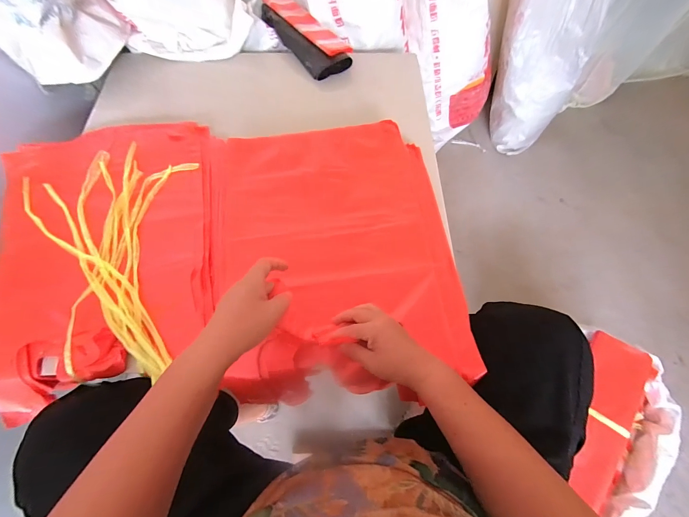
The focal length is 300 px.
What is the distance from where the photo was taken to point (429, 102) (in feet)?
3.432

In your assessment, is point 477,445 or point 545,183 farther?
point 545,183

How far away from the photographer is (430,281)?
521 mm

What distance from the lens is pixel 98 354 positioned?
450 millimetres

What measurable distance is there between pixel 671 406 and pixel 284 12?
1.284 m

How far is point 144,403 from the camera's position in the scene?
0.929ft

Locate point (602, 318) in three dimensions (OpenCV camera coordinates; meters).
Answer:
(0.885, 0.205, 1.016)

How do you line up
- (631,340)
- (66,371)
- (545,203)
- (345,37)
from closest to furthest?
(66,371)
(345,37)
(631,340)
(545,203)

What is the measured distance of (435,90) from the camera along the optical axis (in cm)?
101.2

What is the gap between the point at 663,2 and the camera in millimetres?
1088

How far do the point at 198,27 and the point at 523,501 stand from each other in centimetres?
109.0

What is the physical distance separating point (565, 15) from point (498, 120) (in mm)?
349

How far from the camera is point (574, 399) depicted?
1.370ft

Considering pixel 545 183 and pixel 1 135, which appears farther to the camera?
pixel 545 183

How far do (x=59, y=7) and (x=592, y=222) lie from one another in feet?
5.439

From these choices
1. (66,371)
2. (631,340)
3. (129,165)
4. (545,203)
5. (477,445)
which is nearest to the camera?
(477,445)

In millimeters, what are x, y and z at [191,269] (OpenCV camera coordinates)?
(-268, 20, 519)

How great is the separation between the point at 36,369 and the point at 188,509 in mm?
326

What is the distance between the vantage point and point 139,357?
0.448 meters

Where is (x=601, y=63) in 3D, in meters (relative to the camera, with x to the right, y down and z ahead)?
(1.097, -0.833, 1.262)

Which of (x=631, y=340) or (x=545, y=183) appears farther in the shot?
(x=545, y=183)

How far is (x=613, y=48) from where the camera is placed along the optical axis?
4.015 ft

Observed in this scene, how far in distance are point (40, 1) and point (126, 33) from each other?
19.1cm
